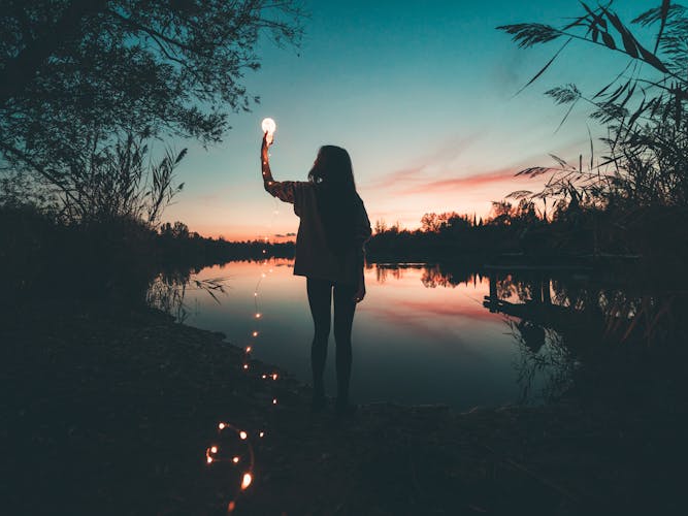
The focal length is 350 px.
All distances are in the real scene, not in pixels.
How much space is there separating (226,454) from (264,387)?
1.87 metres

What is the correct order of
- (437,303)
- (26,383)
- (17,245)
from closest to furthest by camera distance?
(26,383) < (17,245) < (437,303)

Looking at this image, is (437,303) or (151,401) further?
(437,303)

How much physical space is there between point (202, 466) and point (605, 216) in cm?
518

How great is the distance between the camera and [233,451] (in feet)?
9.30

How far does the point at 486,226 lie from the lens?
215ft

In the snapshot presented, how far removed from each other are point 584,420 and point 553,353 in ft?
10.7

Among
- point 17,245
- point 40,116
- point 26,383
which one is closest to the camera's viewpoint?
point 26,383

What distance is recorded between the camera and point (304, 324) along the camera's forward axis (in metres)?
11.4

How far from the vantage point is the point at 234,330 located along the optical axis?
33.3 ft

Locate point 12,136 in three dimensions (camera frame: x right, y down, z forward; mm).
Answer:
(-6979, -2553, 7235)

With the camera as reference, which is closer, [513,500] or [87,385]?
[513,500]

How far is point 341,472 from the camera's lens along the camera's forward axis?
2.63 meters

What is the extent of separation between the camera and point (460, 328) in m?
10.4

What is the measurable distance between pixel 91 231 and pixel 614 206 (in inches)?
362

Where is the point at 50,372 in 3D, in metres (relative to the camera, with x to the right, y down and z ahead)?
(-3.20, 1.24, 3.74)

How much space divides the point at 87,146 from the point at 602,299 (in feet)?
33.5

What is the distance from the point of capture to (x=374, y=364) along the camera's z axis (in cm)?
712

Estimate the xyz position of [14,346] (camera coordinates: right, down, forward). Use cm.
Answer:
(-404, 108, 421)

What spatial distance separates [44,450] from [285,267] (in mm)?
54948

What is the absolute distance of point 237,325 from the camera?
11004mm

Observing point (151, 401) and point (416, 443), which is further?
point (151, 401)

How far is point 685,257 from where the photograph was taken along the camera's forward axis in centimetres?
308
